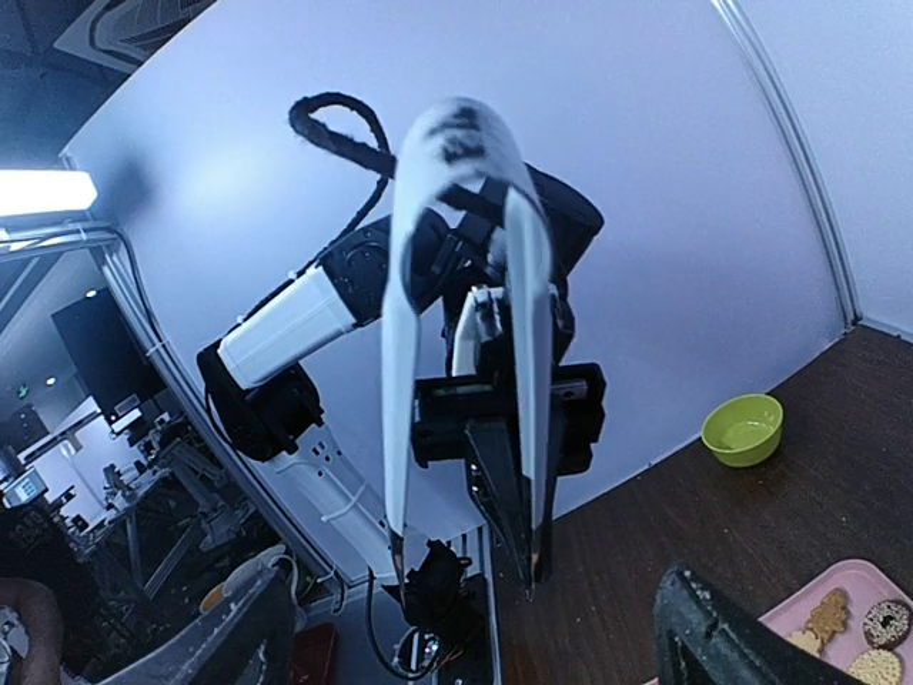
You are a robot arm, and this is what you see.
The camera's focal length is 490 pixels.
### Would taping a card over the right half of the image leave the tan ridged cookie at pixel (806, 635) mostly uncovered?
No.

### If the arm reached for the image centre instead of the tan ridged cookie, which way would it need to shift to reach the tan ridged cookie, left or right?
Right.

